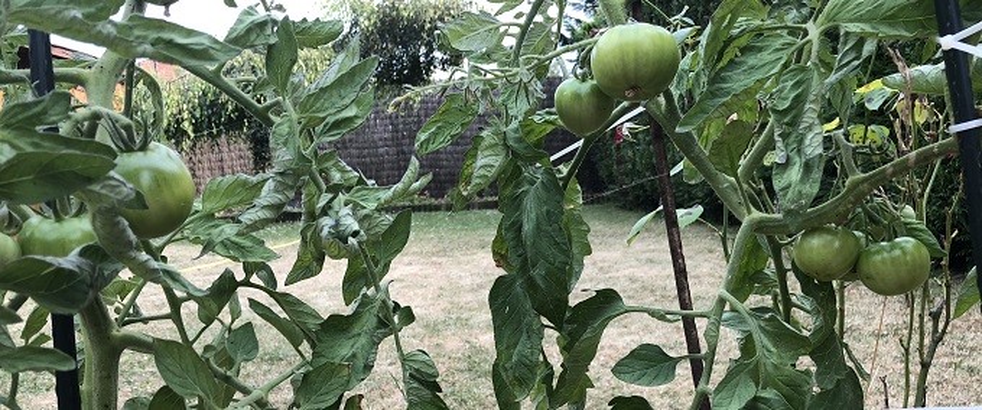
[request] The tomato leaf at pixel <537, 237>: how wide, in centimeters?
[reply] My estimate is 5.3 cm.
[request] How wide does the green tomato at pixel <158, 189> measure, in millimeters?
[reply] About 61 mm, judging by the image.
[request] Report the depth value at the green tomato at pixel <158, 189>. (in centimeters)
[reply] About 88.6 cm from the camera.
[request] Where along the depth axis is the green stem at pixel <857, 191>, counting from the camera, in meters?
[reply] The camera is 1.129 m from the green stem at pixel <857, 191>.
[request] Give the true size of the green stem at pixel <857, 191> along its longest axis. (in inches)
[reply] Estimated 7.2 in.
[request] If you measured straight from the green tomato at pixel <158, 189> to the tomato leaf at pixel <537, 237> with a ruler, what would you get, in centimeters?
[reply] Best guess: 39.7 cm.
